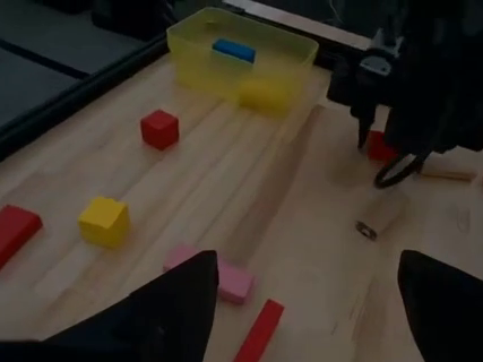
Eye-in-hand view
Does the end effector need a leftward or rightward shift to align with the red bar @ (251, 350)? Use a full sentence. The side of the gripper that the red bar @ (251, 350) is on is the left.
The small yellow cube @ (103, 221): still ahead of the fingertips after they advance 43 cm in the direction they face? no
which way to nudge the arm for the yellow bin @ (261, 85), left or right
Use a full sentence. Relative to my fingers, the yellow bin @ (261, 85) is on my left.
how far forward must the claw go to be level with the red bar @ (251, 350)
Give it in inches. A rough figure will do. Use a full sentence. Along the gripper's pointing direction, the red bar @ (251, 350) lies ahead of the fingertips by 4 in.
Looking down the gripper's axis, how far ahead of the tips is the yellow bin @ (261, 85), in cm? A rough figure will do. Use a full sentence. The along-axis distance from the fingertips to the yellow bin @ (261, 85) works out to 41 cm.
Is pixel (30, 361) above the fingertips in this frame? No.
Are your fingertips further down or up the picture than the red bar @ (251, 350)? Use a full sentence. In the picture, the fingertips appear further up.
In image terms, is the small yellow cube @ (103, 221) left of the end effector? yes
